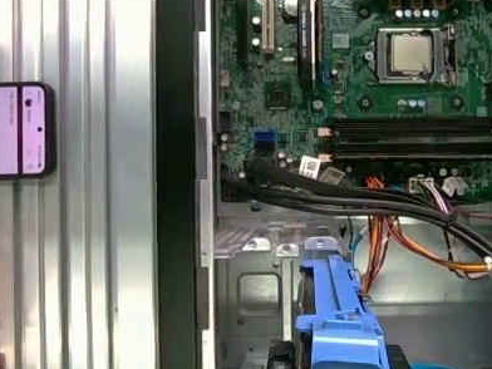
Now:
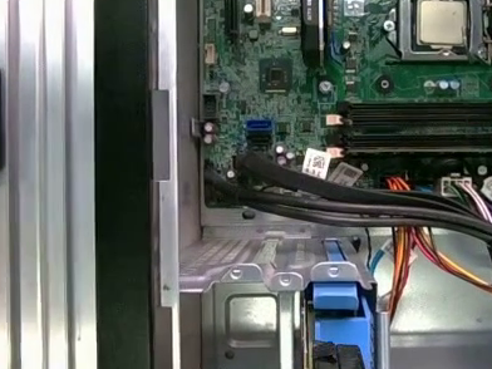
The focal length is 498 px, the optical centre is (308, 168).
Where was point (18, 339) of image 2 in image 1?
[67, 306]
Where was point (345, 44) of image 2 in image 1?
[333, 71]
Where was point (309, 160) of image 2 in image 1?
[304, 164]
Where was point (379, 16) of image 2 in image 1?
[361, 48]
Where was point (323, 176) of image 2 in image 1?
[314, 177]
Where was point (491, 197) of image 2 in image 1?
[450, 194]
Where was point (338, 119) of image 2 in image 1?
[327, 131]
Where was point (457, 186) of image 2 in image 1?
[421, 184]
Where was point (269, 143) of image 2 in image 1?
[272, 150]
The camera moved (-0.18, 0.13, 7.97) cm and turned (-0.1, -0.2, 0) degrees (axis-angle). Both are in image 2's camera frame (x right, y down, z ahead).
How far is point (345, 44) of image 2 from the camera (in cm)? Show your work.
In image 1: (333, 71)
Lens distortion: small
Without the rotation = (333, 71) rotated by (0.1, 0.2, 0) degrees = (335, 70)
Parallax in y = 70 - 44 = 26 px
Pixels from centre = 70 - 168 = -98 px
Depth = (focal length · move down - pixels from centre · move ahead) / parallax = (498 · 0.13 - (-98) · 7.97) / 26 = (64.74 - (-781.06)) / 26 = 845.8 / 26 = 32.5 cm
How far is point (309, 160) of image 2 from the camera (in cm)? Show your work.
In image 1: (304, 164)
Lens distortion: small
Without the rotation = (304, 164) rotated by (0.1, 0.2, 0) degrees = (306, 163)
Parallax in x = 306 - 309 = -3 px, too small to triangulate
Depth ≈ 25.8 cm
